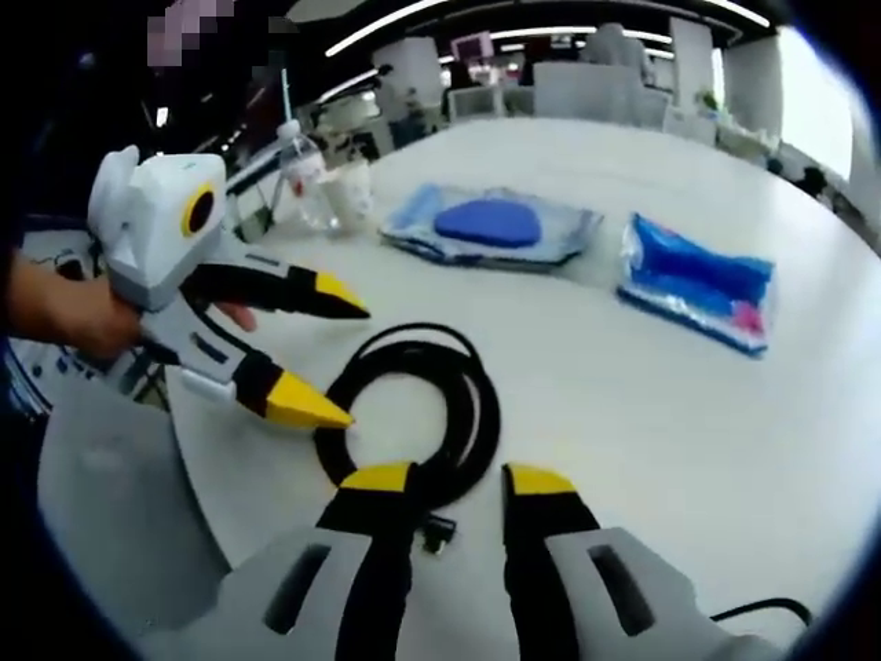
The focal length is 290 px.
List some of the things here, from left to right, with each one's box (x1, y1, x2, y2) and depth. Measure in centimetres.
1. clear plastic bottle: [278, 120, 337, 231], 30.8 cm
2. coiled black cable: [314, 324, 501, 512], 13.7 cm
3. white paper cup: [319, 161, 373, 231], 28.9 cm
4. blue wet wipes pack: [381, 185, 603, 271], 24.9 cm

